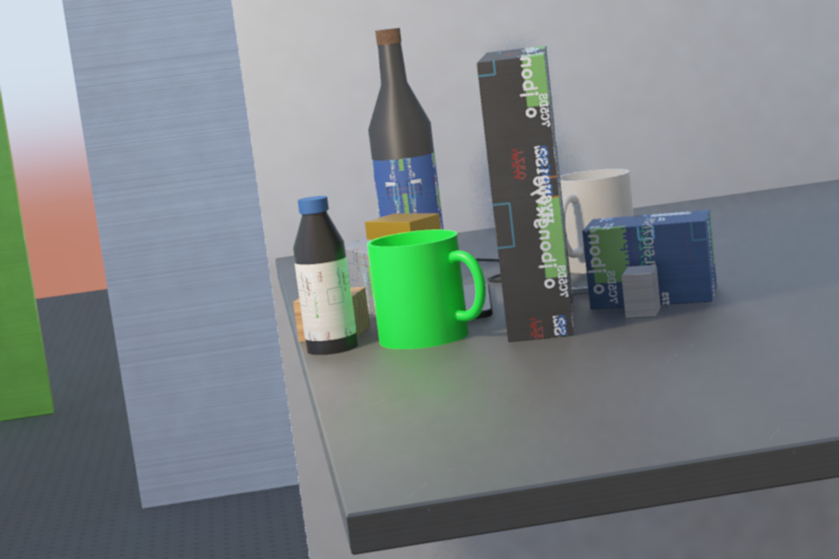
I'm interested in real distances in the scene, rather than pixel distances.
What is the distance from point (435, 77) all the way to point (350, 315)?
0.710m

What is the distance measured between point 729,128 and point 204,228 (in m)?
1.311

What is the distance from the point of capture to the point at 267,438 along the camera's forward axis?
335.2cm

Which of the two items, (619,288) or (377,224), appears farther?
(377,224)

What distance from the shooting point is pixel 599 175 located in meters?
1.912

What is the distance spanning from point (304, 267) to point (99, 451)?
2.392 metres

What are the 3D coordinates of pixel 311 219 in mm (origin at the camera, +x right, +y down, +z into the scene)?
(-106, -59, 1584)

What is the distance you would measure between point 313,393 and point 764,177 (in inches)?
42.40

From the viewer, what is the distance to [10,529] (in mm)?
3320

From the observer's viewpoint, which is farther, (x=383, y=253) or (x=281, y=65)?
(x=281, y=65)

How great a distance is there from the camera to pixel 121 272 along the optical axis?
3257mm

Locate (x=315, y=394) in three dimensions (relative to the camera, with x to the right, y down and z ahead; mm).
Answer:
(-94, 103, 1443)

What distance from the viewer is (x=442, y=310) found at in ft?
5.165

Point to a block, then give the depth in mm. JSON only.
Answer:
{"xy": [641, 292], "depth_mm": 1583}

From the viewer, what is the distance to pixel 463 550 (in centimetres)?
235.0

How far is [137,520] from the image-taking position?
328.0cm

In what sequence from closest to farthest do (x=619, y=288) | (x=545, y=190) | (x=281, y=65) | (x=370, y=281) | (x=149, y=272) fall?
(x=545, y=190)
(x=619, y=288)
(x=370, y=281)
(x=281, y=65)
(x=149, y=272)

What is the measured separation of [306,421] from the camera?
2.288 metres
